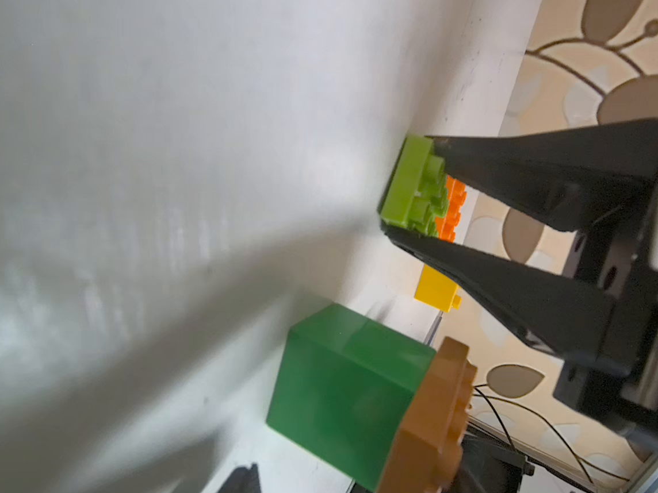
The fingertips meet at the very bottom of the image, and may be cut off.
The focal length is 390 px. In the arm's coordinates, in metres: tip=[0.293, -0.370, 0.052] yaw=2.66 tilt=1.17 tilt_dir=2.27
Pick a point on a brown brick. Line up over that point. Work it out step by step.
Brown brick: at (424, 439)
Spot straight below the gripper: (245, 429)
Error right in the picture ~ 0.006 m
Error up in the picture ~ 0.027 m, ignoring height (the point only appears below the landing spot because of the viewpoint)
Picture right, in the arm's axes = (cos(yaw), sin(yaw)) = (cos(2.66), sin(2.66)) = (-0.886, 0.463)
Picture up, in the arm's axes = (-sin(yaw), cos(yaw)) = (-0.463, -0.886)
Move = error right * picture right + error up * picture up = 0.006 * (-0.886, 0.463) + 0.027 * (-0.463, -0.886) = (-0.018, -0.021) m
Target = tip + move = (0.293, -0.370) + (-0.018, -0.021) = (0.275, -0.391) m
Distance to move = sqrt((-0.018)**2 + (-0.021)**2) = 0.028 m
Lined up before moving (within 0.02 m)? 0.028 >= 0.02, so no
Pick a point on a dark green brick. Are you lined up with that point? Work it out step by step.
Dark green brick: at (340, 392)
Spot straight below the gripper: (245, 429)
Error right in the picture ~ 0.017 m
Error up in the picture ~ 0.006 m
Picture right, in the arm's axes = (cos(yaw), sin(yaw)) = (cos(2.66), sin(2.66)) = (-0.886, 0.463)
Picture up, in the arm's axes = (-sin(yaw), cos(yaw)) = (-0.463, -0.886)
Move = error right * picture right + error up * picture up = 0.017 * (-0.886, 0.463) + 0.006 * (-0.463, -0.886) = (-0.018, 0.003) m
Target = tip + move = (0.293, -0.370) + (-0.018, 0.003) = (0.275, -0.367) m
Distance to move = sqrt((-0.018)**2 + 0.003**2) = 0.018 m
Lined up (within 0.02 m)? 0.018 < 0.02, so yes
